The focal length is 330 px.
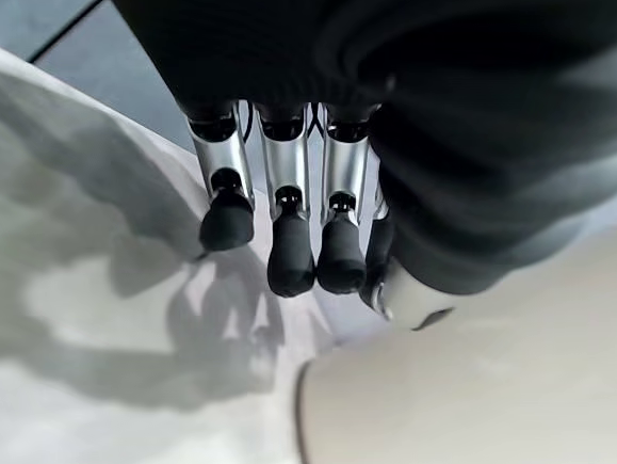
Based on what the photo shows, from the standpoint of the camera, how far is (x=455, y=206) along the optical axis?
62 mm

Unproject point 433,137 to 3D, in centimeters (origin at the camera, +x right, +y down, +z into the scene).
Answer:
(2.3, -1.7, 6.0)

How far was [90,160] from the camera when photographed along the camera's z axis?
0.393 ft

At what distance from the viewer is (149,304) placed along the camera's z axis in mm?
107

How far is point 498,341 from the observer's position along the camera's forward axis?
0.135 metres

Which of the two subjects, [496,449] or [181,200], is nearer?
[496,449]

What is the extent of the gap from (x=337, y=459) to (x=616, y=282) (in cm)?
13.5

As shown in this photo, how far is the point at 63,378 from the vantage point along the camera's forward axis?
0.072 m

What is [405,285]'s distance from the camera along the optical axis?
99 millimetres

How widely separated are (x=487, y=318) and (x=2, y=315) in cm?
16.0

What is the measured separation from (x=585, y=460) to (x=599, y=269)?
0.074m

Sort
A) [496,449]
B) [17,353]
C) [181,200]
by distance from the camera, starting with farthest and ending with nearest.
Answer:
[181,200] → [496,449] → [17,353]

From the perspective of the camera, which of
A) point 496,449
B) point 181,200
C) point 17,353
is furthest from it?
point 181,200

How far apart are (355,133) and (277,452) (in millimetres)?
125

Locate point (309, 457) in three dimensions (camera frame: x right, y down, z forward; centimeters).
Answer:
(0.0, 9.4, 13.5)

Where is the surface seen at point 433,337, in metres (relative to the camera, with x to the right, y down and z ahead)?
(0.056, 0.048, 0.146)

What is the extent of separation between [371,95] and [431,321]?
0.255 feet

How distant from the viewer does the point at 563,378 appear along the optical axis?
4.71 inches

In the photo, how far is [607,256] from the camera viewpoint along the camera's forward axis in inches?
5.36

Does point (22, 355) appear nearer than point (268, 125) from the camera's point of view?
Yes

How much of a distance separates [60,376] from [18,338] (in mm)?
11

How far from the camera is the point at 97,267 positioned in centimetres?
9.6
